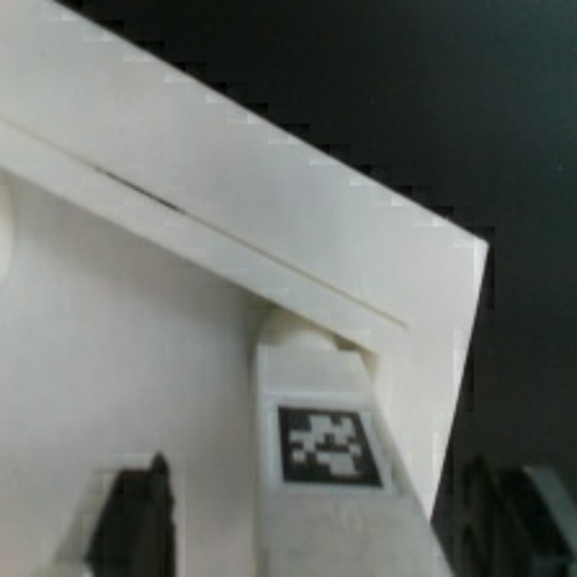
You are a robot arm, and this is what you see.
I'm trying to tell which is farther from the camera, the point at 248,142 or the point at 534,434.
the point at 534,434
I'm trying to tell which is farther from the camera, the point at 300,256 or the point at 217,276.
the point at 217,276
I'm trying to tell which is farther from the camera, the point at 390,251 or the point at 349,106.
the point at 349,106
Find the distance between the point at 516,410 and the camera. Roughly is fine.
17 cm
Any idea how far the point at 534,434 is from the point at 248,142? Roughly is fine.
14 cm
